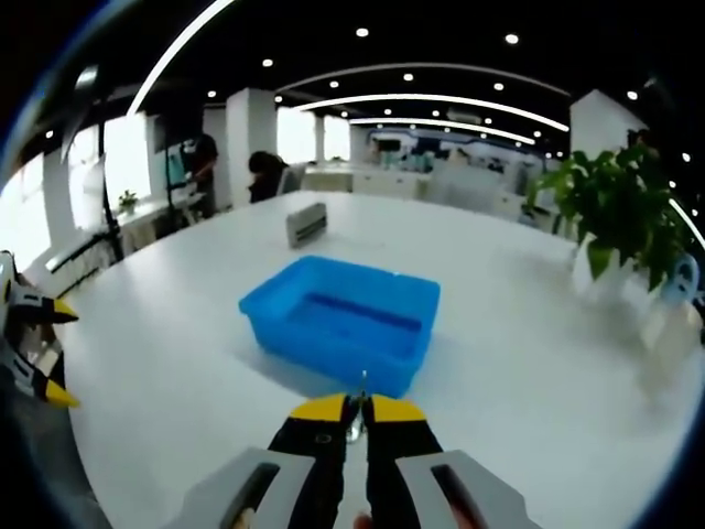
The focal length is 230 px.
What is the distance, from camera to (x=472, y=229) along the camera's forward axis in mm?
598

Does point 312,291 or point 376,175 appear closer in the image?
point 312,291

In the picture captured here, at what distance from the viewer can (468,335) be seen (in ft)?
0.79

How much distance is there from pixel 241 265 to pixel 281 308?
0.19 metres

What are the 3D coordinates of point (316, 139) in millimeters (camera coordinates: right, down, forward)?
(-999, -3662, 5175)

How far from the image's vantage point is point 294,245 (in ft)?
1.47

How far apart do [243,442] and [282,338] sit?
0.10 m

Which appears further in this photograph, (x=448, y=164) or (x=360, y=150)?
(x=360, y=150)

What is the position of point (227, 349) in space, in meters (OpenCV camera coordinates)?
(-0.136, 0.073, 0.215)

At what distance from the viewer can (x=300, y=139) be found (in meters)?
4.89

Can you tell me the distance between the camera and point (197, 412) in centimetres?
14.6

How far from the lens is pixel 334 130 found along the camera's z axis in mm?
5149

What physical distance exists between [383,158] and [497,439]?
19.219ft

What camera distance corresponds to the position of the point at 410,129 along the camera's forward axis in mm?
4783

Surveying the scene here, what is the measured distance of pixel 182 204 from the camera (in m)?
1.64

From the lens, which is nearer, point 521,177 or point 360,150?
point 521,177

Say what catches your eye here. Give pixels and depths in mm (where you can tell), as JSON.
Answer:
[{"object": "container", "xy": [342, 321], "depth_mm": 260}, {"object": "tweezers", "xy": [358, 410]}, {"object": "potted plant", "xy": [617, 209]}]

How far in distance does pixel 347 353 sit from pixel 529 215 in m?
3.89
